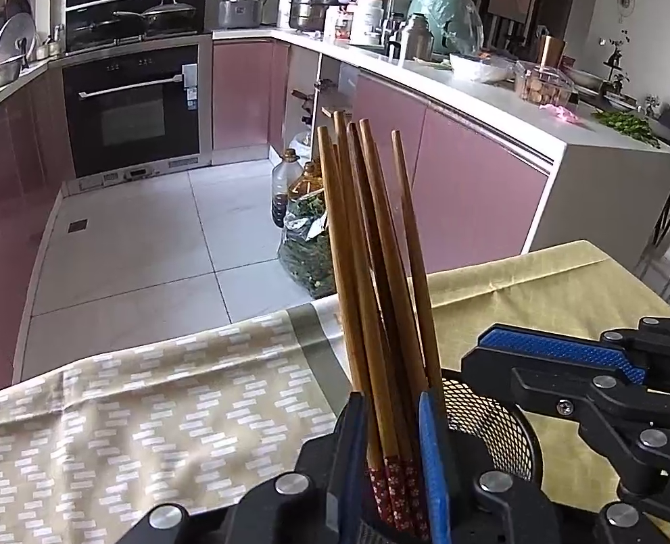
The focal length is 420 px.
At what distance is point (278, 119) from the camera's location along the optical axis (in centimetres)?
219.7

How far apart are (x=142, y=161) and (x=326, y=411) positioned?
2304 mm

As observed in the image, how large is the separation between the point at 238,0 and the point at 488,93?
178.9 cm

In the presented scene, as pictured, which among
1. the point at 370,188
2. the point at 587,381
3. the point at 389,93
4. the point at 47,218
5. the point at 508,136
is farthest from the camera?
the point at 47,218

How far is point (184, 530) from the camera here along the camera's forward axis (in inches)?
2.51

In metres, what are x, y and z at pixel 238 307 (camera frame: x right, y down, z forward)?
(-0.339, 0.122, 1.437)

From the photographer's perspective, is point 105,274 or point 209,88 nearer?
point 105,274

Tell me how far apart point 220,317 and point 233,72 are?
143.4 cm

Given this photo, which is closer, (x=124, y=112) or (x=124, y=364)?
(x=124, y=364)

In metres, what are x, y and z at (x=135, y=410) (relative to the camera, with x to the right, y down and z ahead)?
(-0.145, 0.094, 0.261)

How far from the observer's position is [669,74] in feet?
13.044

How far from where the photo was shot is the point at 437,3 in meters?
1.361

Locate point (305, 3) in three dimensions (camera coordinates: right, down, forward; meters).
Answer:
(-0.187, -1.319, 1.745)

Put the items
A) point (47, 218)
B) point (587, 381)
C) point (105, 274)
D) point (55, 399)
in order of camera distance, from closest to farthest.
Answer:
point (587, 381)
point (55, 399)
point (105, 274)
point (47, 218)

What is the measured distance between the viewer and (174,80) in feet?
6.428

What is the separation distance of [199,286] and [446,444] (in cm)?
152.5

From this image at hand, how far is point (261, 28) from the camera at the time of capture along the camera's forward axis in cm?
210.4

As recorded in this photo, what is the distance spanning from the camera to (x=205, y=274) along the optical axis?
61.86 inches

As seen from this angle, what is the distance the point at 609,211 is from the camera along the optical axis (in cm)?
78.6

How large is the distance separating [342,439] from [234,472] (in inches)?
6.93

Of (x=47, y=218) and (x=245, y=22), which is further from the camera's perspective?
(x=245, y=22)

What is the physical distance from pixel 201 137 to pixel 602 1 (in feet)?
14.167

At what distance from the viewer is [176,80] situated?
1.966m
